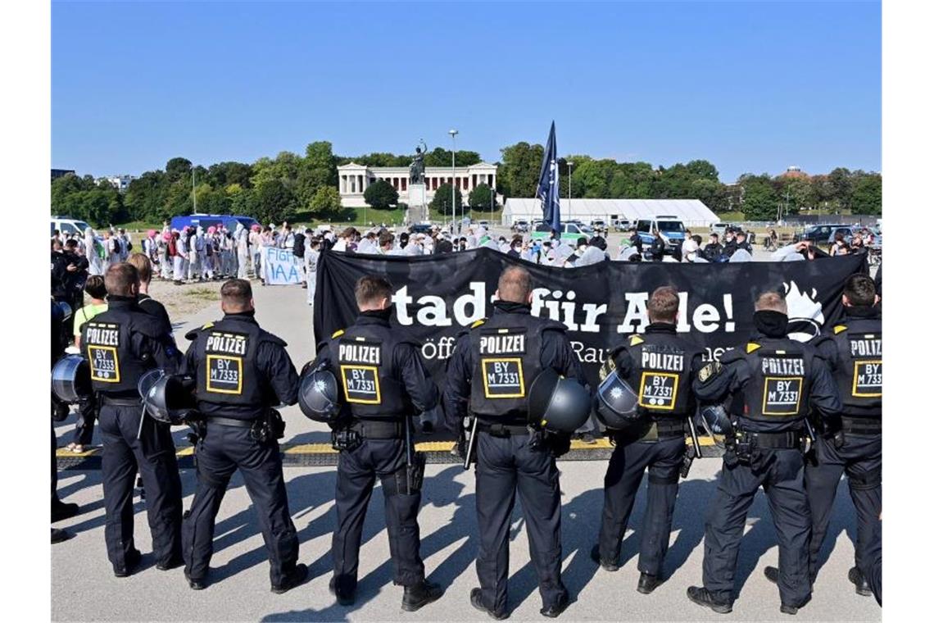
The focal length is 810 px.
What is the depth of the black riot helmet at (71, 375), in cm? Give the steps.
Endpoints: (71, 353), (71, 404)
Physical size ≈ 36.4 cm
Apparent size = 404 − 353 = 51 px
Depth = focal length × physical size ÷ apparent size = 810 × 36.4 ÷ 51 = 578.1 cm
